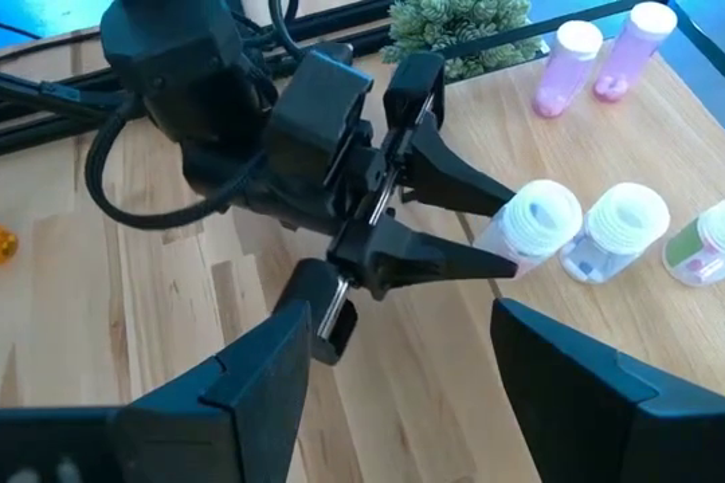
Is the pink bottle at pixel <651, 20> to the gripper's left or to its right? right
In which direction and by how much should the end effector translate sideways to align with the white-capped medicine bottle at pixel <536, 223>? 0.071 m right
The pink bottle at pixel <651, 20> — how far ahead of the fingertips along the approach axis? about 0.199 m
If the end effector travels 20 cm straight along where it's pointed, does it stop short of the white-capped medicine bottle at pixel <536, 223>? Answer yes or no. no
